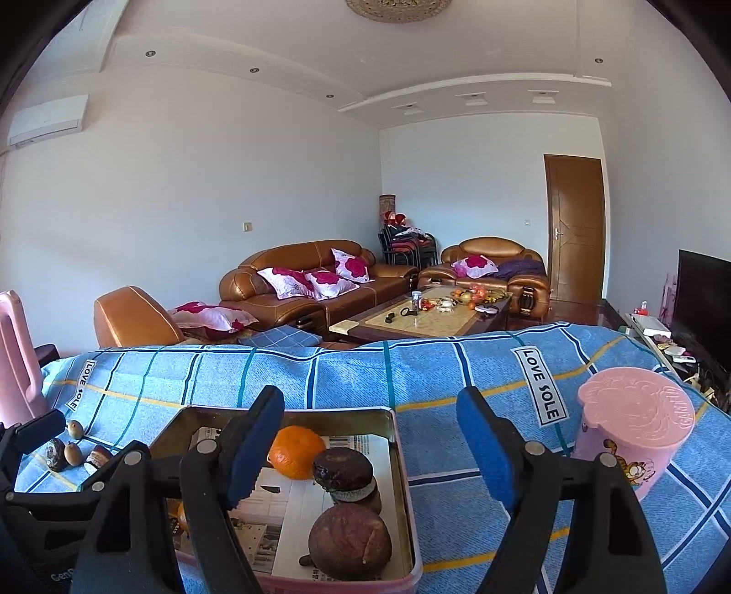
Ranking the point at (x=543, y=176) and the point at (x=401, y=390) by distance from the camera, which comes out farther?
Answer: The point at (x=543, y=176)
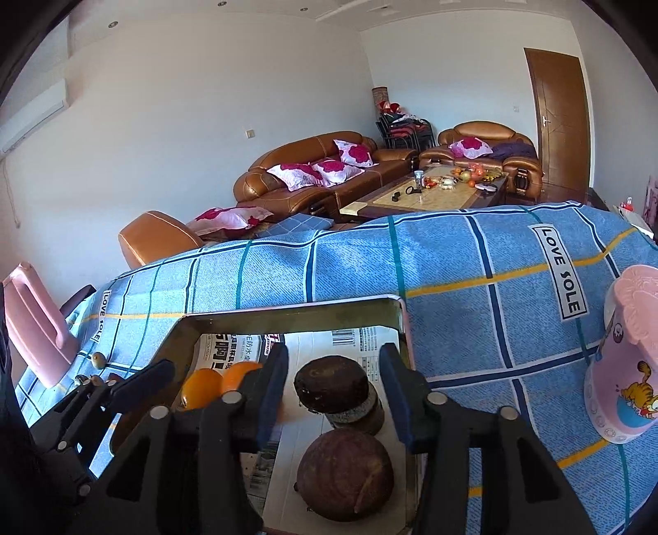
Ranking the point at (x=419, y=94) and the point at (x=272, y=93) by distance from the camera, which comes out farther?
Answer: The point at (x=419, y=94)
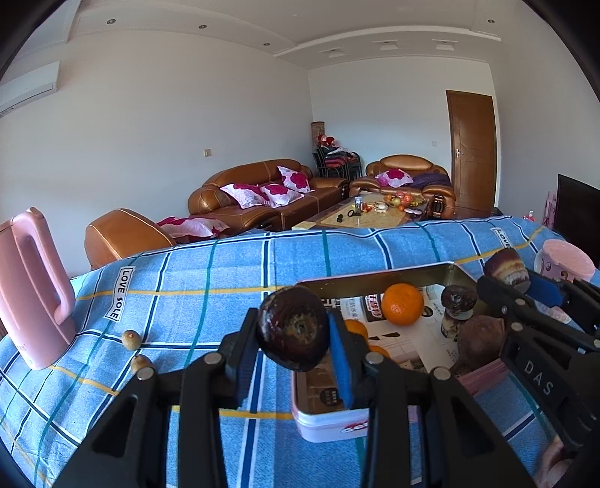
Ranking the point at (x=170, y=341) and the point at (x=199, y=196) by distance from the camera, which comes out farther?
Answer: The point at (x=199, y=196)
